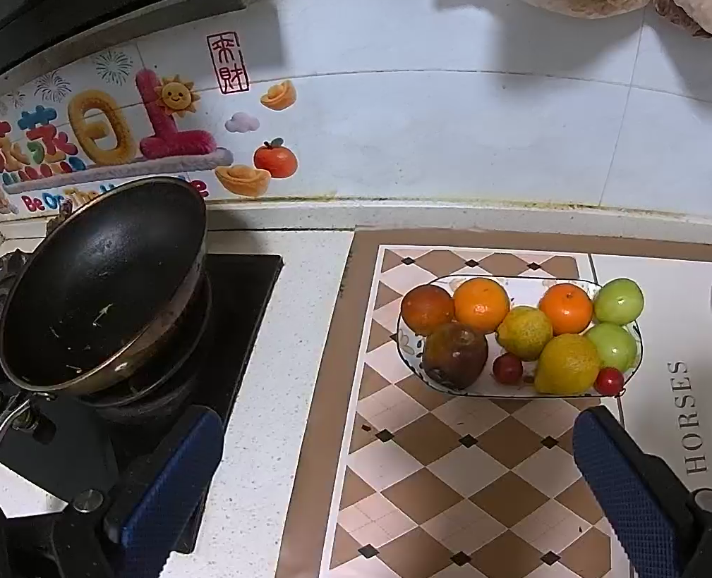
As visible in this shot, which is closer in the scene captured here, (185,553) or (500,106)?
(185,553)

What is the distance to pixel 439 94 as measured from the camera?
0.449 m

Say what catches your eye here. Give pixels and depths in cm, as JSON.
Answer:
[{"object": "checkered mat", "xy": [463, 509], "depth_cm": 35.5}, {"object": "wok", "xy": [104, 291], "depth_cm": 51.5}, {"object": "fruit plate", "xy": [633, 369], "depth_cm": 38.3}]

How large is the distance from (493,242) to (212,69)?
0.433 meters

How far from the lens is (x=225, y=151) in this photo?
1.840 ft

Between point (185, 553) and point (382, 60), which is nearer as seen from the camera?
point (185, 553)

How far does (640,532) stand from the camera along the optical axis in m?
0.065

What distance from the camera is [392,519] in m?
0.360

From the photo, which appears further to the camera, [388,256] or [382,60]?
[388,256]

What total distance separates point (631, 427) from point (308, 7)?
56.3 centimetres

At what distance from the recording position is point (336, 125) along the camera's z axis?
50.6 cm

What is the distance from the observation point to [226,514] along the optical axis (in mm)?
381

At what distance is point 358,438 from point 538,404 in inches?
7.45

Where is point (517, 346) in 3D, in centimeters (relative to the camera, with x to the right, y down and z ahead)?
(16.1, 5.8, 41.0)

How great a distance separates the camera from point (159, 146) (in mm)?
567

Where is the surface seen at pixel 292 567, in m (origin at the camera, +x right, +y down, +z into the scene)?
(-0.065, 0.258, 0.340)

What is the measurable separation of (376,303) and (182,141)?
355 millimetres

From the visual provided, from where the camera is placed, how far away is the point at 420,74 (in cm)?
43.4
